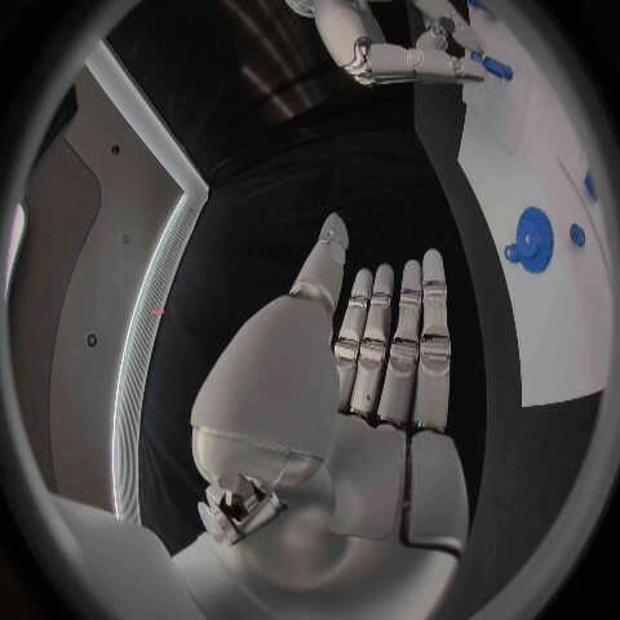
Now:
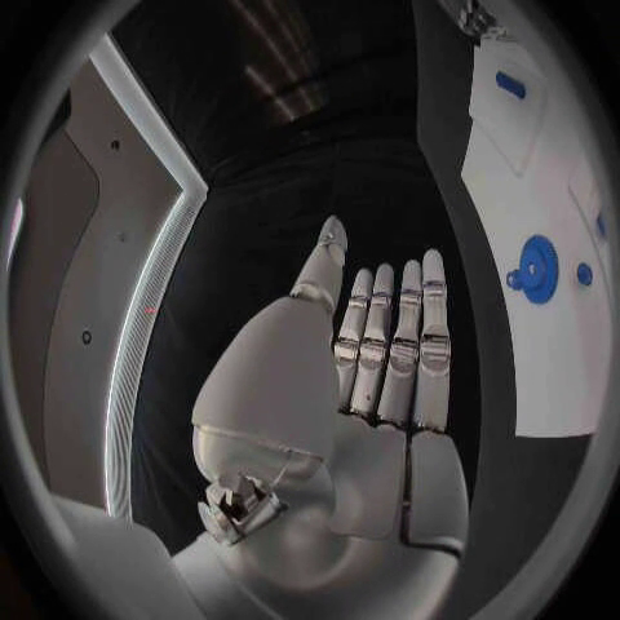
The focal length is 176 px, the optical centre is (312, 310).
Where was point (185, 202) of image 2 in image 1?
[186, 203]
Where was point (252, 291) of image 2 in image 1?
[255, 287]
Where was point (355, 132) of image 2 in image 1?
[354, 126]
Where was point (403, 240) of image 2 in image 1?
[404, 231]
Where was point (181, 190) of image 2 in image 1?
[182, 191]
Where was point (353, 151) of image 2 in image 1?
[352, 146]
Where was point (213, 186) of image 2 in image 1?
[214, 186]
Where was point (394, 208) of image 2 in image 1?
[394, 200]
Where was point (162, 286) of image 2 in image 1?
[165, 288]
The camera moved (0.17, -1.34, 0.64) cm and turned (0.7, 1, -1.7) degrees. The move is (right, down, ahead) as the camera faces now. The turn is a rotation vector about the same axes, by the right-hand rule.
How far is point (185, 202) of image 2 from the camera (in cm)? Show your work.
Match in image 1: (186, 203)
Lens distortion: too large to triangulate
Depth ≈ 133.8 cm
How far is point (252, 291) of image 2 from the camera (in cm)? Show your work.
Match in image 1: (255, 287)
Lens distortion: small
With the camera's turn undone = (255, 287) rotated by (-0.7, -1, 1.7) degrees = (252, 287)
Disparity in y = 287 - 291 = -4 px, too small to triangulate
Depth ≈ 83.6 cm
